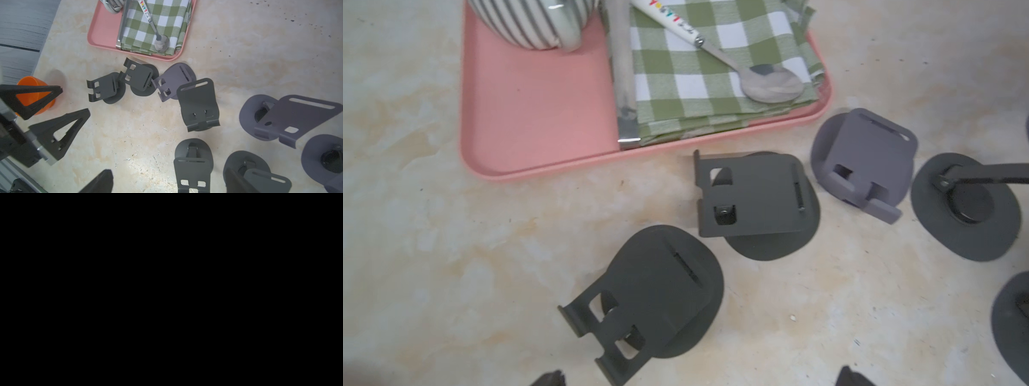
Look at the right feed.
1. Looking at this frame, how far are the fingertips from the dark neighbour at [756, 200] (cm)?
The gap is 13.3 cm.
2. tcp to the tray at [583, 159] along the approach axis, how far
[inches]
6.4 in more.
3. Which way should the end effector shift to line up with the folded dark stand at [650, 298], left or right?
Left, judging by the image.
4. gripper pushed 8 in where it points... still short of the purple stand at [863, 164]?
No
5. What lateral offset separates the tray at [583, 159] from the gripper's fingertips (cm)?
It comes to 8.7 cm to the left.
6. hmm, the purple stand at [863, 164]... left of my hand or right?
The answer is right.
